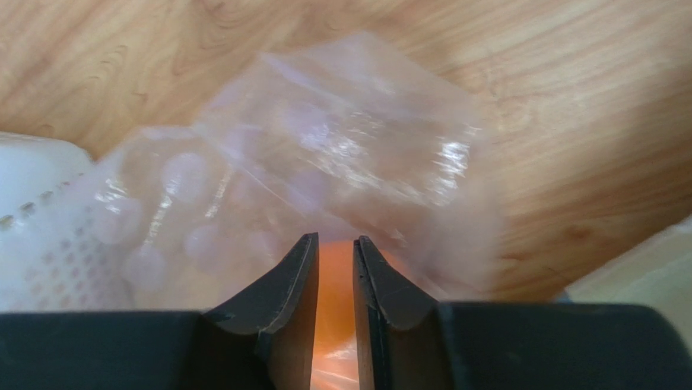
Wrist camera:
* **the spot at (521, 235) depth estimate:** 193 mm.
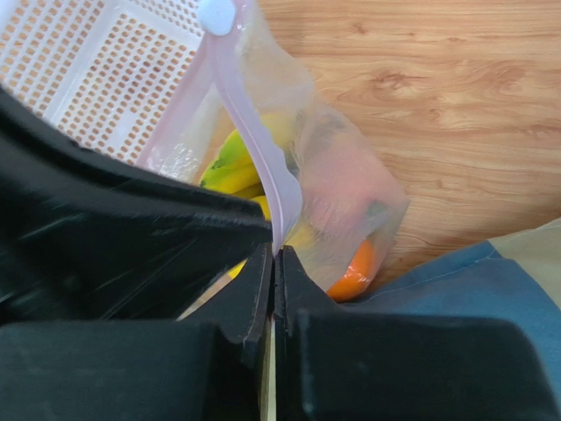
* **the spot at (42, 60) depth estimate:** 434 mm.
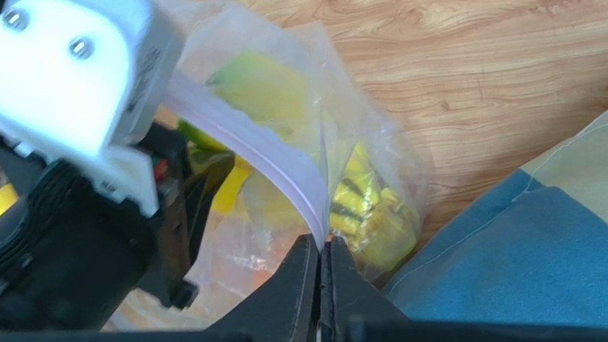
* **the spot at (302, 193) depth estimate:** 144 mm.
